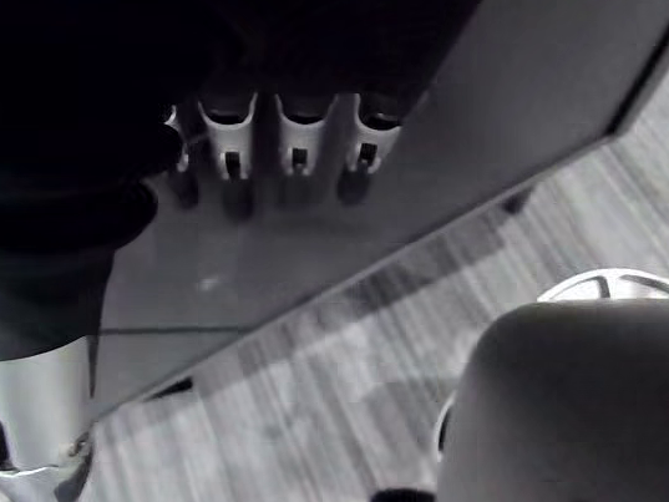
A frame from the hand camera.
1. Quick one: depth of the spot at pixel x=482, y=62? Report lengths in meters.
Around 0.129 m.
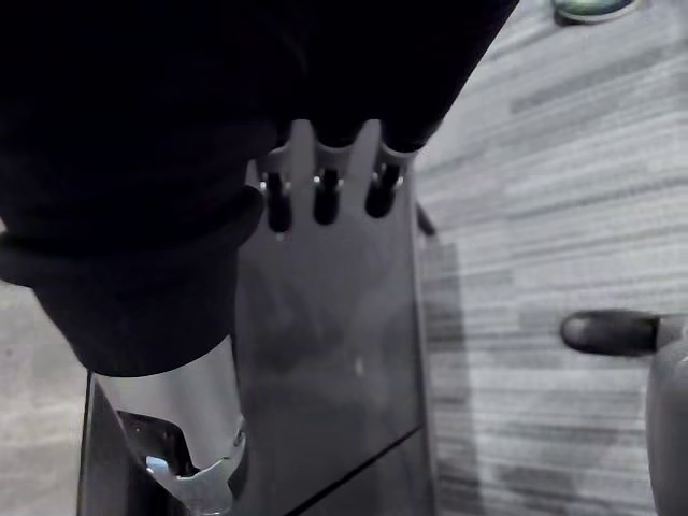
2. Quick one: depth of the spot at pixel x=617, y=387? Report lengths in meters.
Around 0.471 m.
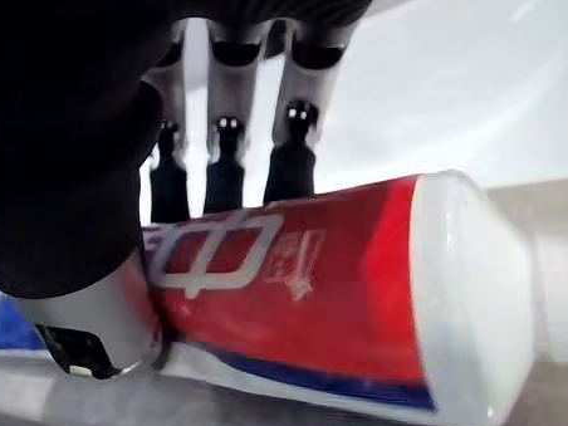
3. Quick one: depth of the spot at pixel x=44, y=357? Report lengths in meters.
Around 0.132 m.
